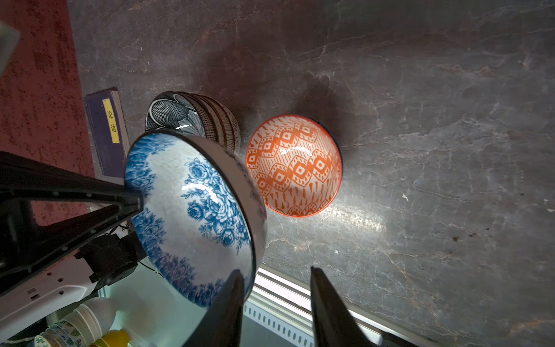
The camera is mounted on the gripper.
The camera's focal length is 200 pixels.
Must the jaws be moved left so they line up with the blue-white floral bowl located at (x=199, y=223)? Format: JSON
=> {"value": true}
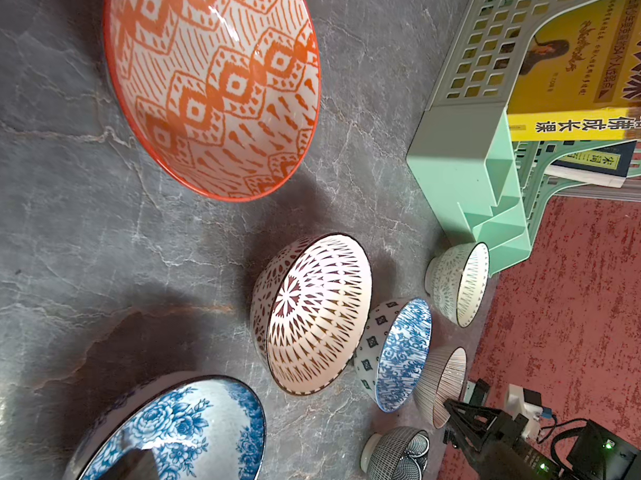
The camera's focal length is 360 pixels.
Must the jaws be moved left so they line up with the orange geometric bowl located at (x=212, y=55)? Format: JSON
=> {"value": true}
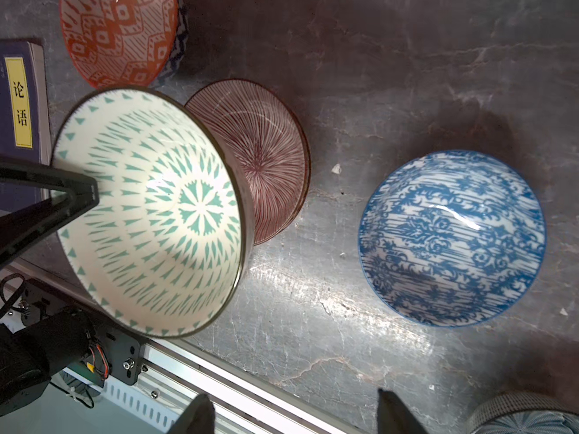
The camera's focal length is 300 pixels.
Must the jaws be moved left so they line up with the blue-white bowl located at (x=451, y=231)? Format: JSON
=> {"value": false}
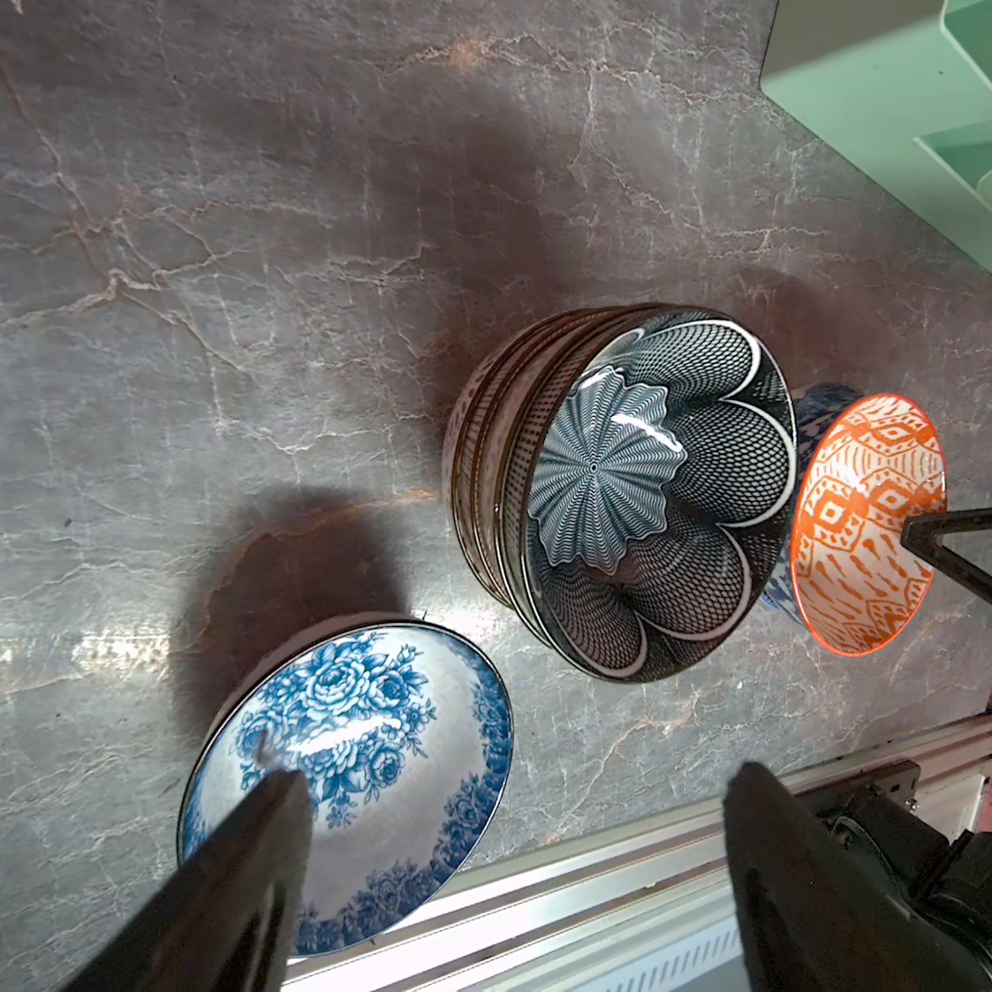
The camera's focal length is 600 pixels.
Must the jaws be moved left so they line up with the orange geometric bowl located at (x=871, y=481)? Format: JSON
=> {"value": false}
